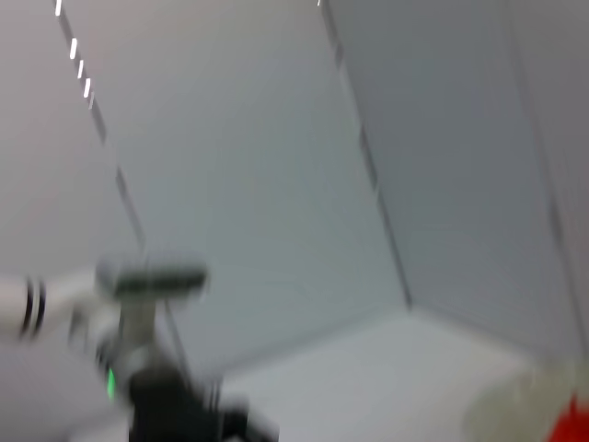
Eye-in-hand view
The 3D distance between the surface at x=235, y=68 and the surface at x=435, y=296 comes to 48.2 centimeters.
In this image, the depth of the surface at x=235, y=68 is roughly 86.5 centimeters.
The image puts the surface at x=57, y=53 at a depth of 78.5 centimeters.
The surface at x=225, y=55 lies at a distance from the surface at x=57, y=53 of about 23.7 centimeters.
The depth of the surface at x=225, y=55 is 86.0 centimeters.
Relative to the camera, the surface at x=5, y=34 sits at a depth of 76.3 centimeters.
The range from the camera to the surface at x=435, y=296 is 90.5 centimeters.
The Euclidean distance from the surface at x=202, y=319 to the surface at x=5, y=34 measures 49.6 centimeters.
